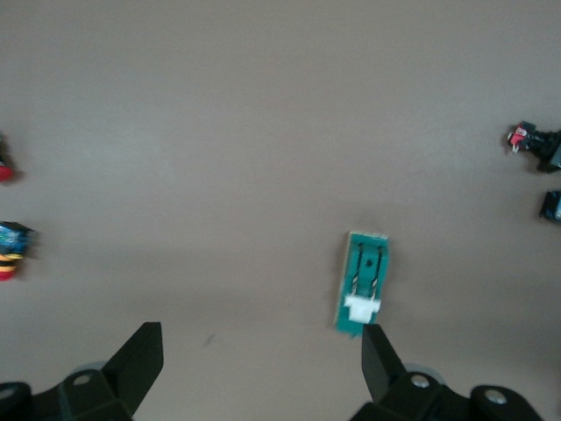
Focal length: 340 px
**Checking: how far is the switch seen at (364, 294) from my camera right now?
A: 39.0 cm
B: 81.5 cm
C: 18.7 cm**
A

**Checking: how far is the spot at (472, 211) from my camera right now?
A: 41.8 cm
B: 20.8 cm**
A

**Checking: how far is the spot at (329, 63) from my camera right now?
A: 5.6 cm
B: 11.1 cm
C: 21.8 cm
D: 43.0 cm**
D

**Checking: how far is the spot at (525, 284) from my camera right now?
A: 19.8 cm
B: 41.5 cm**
B

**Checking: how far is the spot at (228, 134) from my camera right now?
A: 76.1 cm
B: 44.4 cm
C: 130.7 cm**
B

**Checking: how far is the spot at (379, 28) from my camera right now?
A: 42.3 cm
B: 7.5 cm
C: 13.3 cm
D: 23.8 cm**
A

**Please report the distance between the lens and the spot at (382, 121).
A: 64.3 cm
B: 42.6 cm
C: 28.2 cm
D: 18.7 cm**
B

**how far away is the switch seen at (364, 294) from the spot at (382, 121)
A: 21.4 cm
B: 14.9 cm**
A

